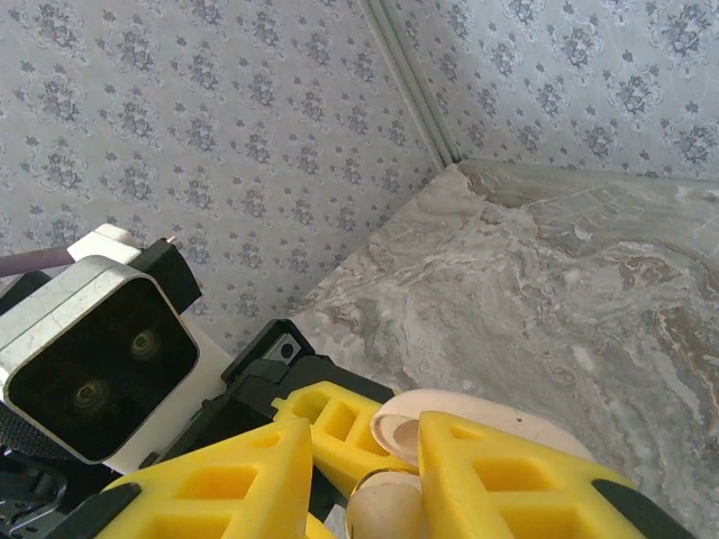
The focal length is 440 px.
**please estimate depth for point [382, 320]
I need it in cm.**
Approximately 59.1 cm.

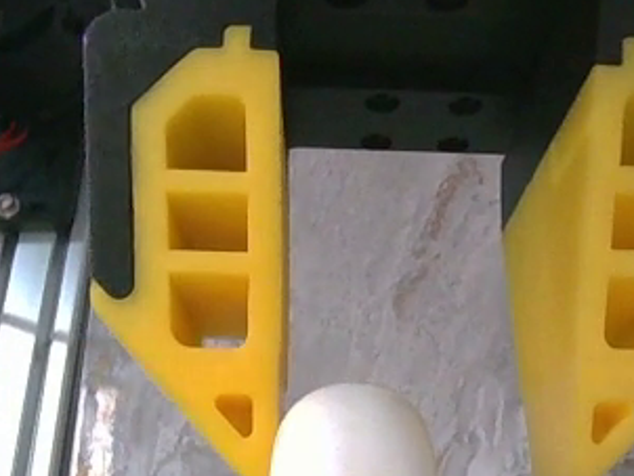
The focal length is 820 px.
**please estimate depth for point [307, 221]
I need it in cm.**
Approximately 47.4 cm.

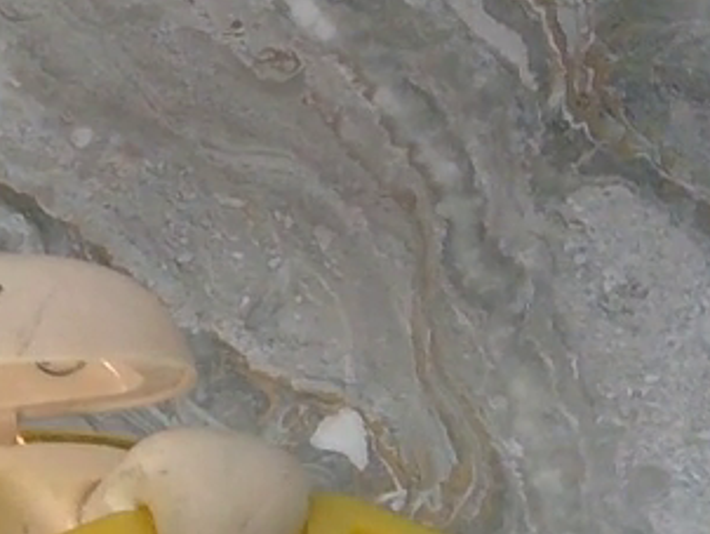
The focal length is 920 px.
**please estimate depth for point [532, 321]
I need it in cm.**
Approximately 32.8 cm.

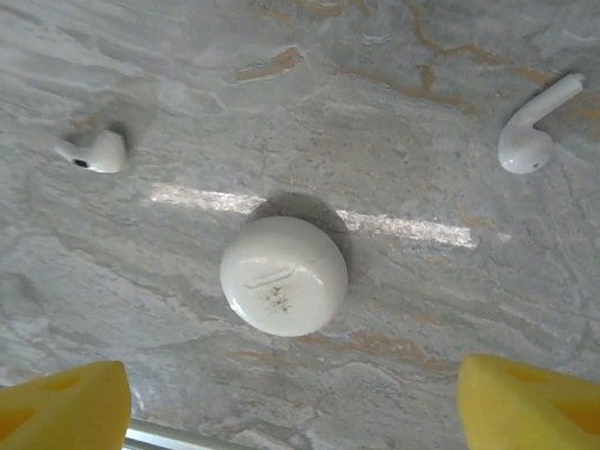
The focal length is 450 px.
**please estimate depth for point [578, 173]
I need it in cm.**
Approximately 14.5 cm.

